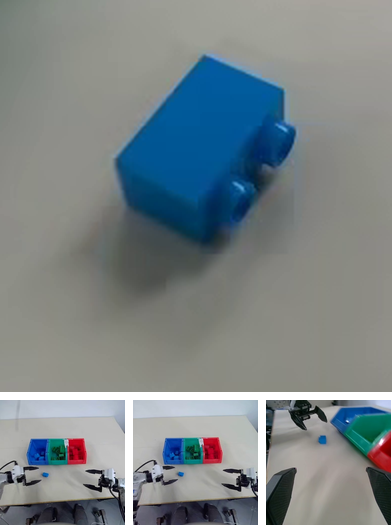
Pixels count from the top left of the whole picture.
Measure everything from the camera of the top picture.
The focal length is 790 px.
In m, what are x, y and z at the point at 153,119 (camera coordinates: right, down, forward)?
(-0.008, -0.015, 0.153)

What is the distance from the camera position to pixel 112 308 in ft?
0.477

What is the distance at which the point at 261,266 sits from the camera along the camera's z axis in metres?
0.145

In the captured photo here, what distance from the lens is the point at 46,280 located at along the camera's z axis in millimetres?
150

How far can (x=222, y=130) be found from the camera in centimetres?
14.9

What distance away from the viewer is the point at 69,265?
15.1 cm

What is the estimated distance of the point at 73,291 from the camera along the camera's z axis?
148 millimetres

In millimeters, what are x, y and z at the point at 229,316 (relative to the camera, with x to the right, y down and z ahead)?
(6, 21, 141)

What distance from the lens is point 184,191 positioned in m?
0.144

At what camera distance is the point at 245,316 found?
5.52 inches

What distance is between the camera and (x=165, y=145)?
14.9cm
